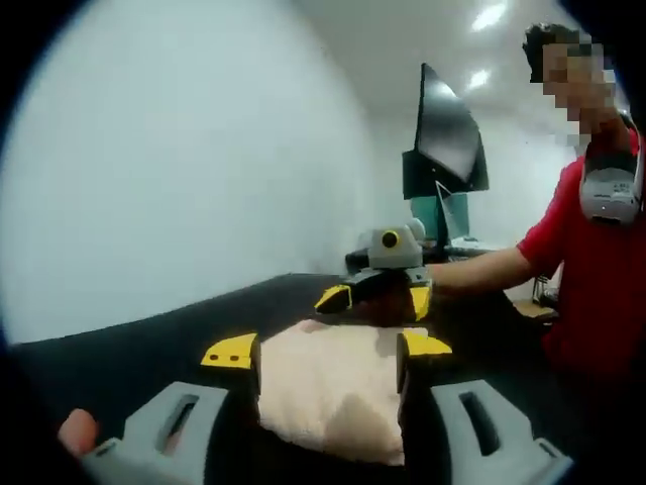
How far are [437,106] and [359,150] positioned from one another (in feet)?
3.524

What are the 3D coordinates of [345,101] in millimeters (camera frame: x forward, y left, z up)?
(1395, -140, 1104)

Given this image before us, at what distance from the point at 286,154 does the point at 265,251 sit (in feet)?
1.309

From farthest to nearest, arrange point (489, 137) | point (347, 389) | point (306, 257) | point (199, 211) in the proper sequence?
point (489, 137)
point (306, 257)
point (199, 211)
point (347, 389)

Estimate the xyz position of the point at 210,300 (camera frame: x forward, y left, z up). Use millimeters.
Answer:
(472, 297, -143)

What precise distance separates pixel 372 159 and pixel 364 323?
193.3 centimetres

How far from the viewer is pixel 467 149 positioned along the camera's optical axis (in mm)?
739

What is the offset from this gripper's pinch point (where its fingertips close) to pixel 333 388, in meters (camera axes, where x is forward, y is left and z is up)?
(0.047, -0.008, -0.088)

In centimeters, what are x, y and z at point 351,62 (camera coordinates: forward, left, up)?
(127.0, -19.7, 148.1)

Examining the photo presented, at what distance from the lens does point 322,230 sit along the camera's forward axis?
3.634ft

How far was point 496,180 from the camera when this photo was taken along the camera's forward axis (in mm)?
1453

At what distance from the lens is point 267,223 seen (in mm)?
737

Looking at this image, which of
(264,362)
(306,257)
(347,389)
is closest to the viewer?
(347,389)

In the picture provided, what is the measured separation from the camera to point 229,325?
329 millimetres

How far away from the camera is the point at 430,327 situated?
0.281 m

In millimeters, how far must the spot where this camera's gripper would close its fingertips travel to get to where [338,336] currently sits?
181

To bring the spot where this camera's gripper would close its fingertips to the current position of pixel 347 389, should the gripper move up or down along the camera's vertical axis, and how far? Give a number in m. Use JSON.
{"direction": "down", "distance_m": 0.087}

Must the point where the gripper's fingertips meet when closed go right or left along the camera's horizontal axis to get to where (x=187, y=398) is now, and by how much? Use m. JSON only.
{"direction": "left", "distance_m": 0.045}

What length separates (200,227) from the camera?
0.480 metres

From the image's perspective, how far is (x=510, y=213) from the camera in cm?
141.4

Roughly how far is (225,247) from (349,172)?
1.093 m

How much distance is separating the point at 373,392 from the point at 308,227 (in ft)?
2.804

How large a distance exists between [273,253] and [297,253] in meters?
0.157

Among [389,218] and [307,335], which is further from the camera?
[389,218]

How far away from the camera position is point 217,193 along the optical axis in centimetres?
52.6

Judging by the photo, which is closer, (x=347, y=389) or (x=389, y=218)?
(x=347, y=389)

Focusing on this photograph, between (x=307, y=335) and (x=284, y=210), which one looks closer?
(x=307, y=335)
